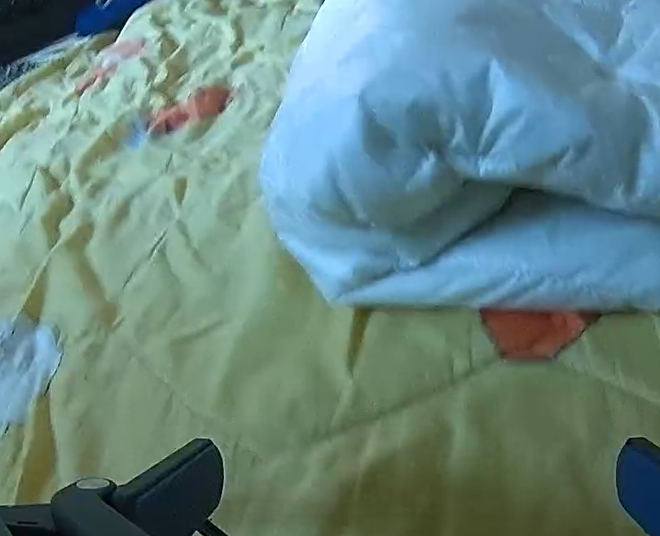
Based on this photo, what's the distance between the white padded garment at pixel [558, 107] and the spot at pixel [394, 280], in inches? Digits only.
3.5
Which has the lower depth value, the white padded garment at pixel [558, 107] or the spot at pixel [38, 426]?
white padded garment at pixel [558, 107]
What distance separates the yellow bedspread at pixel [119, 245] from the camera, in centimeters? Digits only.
30.6
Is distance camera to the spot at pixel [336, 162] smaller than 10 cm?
no
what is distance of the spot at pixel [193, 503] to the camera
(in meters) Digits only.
0.125
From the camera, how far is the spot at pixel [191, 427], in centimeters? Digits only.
20.9
